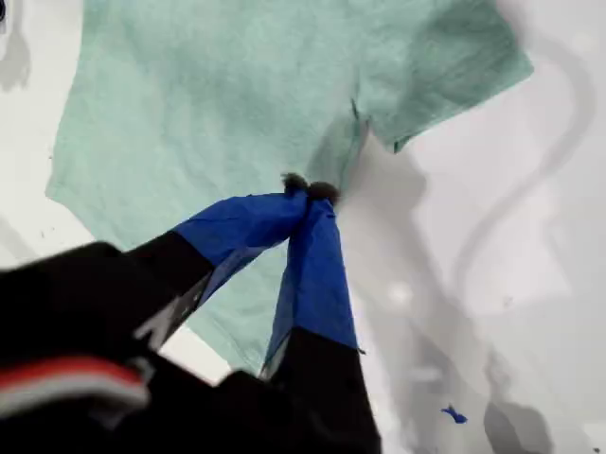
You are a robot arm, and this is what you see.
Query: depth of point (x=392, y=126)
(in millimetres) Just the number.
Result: 249
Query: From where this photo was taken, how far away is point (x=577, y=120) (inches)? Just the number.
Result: 8.7
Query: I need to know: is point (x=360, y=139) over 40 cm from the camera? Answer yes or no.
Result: no
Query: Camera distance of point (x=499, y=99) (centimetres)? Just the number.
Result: 23.1
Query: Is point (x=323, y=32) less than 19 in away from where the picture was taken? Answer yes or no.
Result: yes
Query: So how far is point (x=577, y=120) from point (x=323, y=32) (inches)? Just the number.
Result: 5.2
